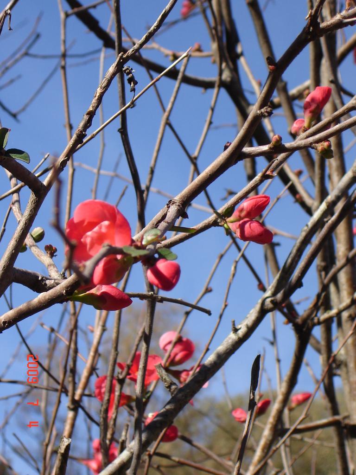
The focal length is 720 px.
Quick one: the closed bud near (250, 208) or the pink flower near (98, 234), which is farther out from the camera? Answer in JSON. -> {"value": "closed bud"}
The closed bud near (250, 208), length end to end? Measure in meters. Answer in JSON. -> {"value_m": 0.02}
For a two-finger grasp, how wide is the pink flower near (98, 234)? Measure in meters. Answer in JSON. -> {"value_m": 0.03}
